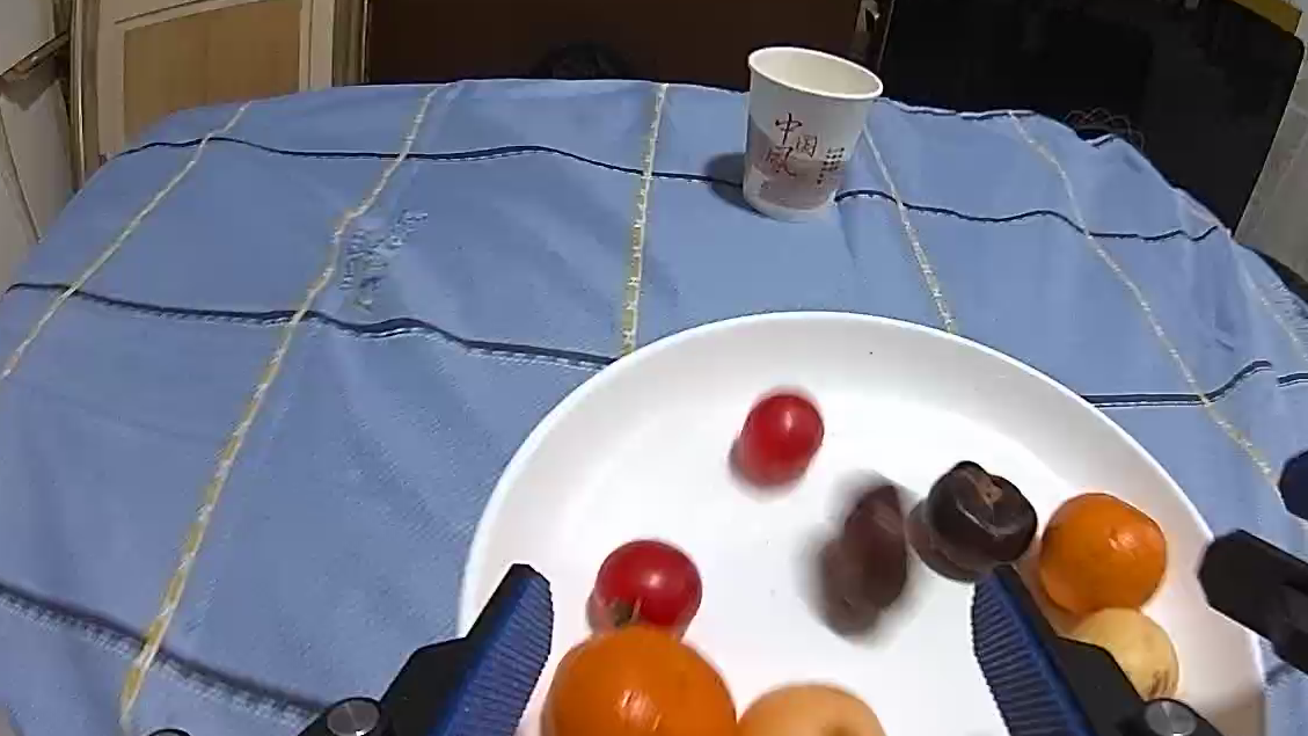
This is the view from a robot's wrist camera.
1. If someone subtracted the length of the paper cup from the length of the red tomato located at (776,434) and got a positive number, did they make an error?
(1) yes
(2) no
(1) yes
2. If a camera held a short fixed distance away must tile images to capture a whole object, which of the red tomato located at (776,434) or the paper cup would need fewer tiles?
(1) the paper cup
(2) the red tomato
(2) the red tomato
